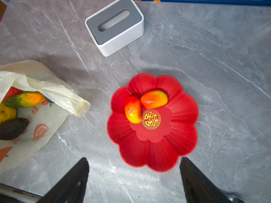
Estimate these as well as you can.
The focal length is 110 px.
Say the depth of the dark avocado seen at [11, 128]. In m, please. 0.362 m
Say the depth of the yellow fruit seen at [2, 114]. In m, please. 0.377 m
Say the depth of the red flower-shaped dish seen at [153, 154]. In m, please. 0.321 m
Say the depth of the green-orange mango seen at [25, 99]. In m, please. 0.378 m
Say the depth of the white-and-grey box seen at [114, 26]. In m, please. 0.377 m
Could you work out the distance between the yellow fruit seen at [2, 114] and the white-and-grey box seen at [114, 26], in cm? 46.2 cm
